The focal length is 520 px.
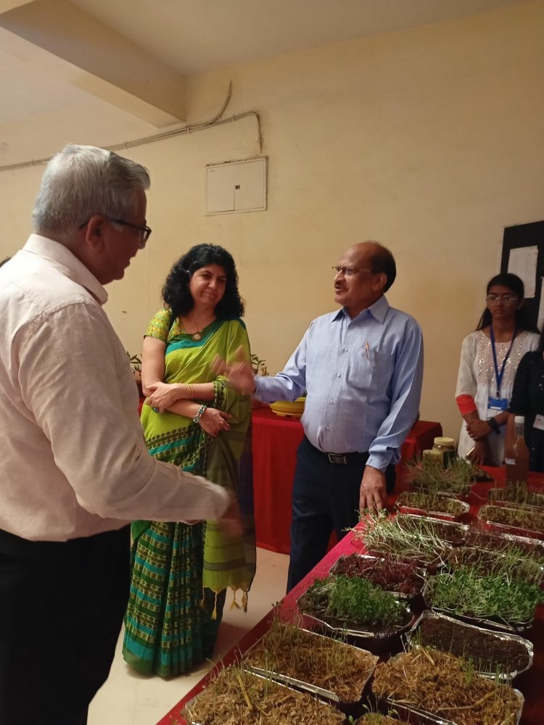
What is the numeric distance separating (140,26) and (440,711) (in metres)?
4.39

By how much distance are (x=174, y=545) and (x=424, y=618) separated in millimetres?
1279

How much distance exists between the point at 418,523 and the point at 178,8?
3639 mm

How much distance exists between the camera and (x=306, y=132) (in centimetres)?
413

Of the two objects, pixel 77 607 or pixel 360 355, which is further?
pixel 360 355

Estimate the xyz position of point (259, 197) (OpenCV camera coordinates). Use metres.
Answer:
(-0.11, -1.39, 4.38)

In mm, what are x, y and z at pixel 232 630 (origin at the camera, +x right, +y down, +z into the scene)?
(-196, 1327, 2572)

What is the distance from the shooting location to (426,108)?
3.66 metres

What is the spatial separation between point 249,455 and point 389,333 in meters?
0.88

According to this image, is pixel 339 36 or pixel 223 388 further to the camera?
pixel 339 36

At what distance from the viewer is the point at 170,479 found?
41.4 inches

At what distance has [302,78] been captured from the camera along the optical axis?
161 inches

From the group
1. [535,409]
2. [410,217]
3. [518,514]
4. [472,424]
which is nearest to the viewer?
[518,514]

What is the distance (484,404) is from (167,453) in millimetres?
1948

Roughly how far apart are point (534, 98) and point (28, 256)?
3.47 m

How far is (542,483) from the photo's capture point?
7.45 ft

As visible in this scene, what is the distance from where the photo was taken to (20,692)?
1132mm

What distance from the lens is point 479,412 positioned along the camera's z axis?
10.3 feet

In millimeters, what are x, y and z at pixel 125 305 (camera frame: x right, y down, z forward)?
(-1499, -581, 5301)

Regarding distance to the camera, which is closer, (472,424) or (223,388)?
(223,388)

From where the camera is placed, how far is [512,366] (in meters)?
2.99

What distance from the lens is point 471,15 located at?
346cm

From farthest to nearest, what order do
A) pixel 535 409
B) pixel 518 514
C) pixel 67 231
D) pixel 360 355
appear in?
pixel 535 409, pixel 360 355, pixel 518 514, pixel 67 231
